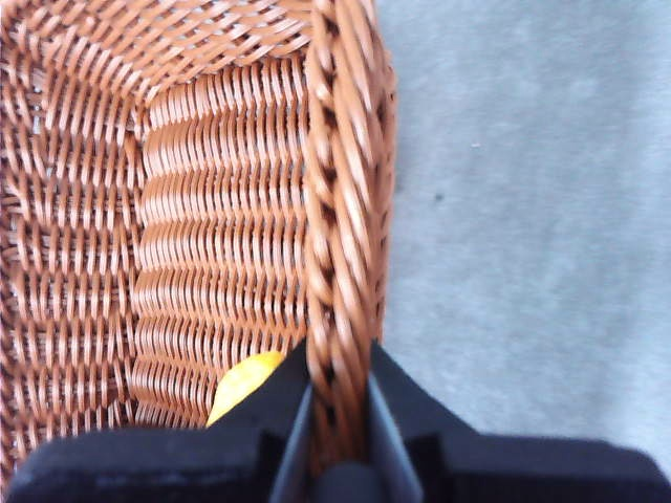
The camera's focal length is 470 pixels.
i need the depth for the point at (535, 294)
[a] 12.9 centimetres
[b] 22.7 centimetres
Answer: b
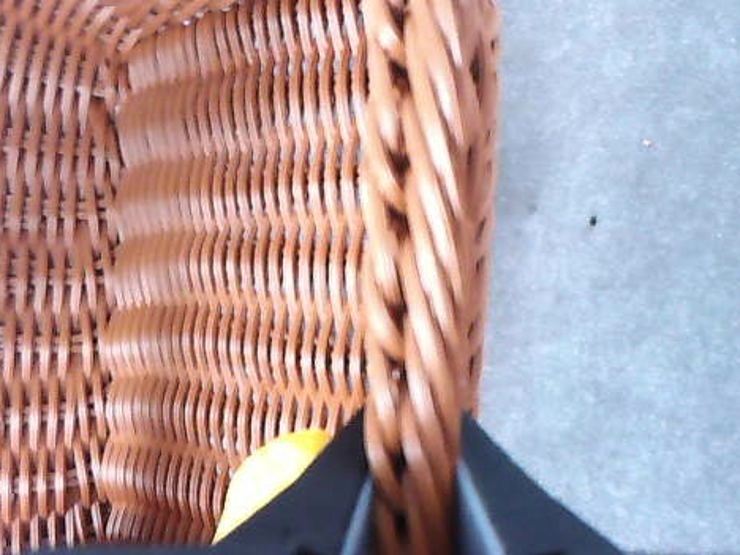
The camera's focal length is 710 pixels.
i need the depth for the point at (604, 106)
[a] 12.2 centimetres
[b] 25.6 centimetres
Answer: b
